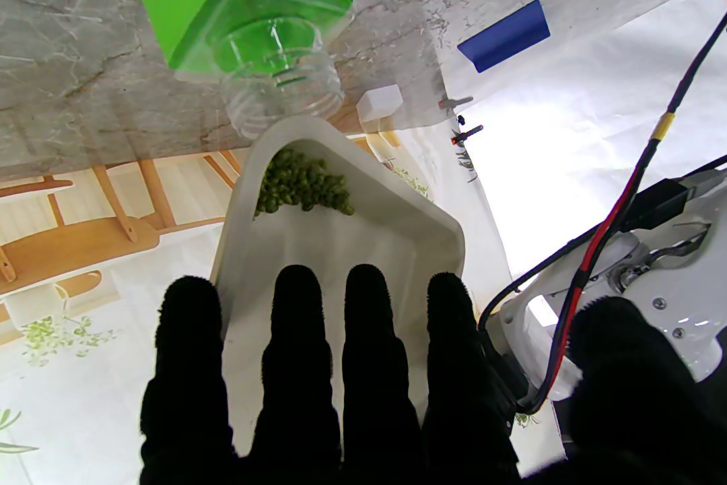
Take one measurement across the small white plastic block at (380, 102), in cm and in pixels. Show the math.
Real span ~ 7.7 cm
Opposite edges: (356, 108), (401, 97)
Span in pixels = sqrt((401 - 356)**2 + (108 - 97)**2) = 46 px
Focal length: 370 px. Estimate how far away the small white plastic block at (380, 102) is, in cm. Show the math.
Depth = focal length * real span / span in pixels = 370 * 7.7 / 46 = 61.9 cm
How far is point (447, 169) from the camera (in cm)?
99.9
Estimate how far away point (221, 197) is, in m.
0.551
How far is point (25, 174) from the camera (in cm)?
41.4
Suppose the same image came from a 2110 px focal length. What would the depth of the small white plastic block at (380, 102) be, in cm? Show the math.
Depth = focal length * real span / span in pixels = 2110 * 7.7 / 46 = 353.2 cm
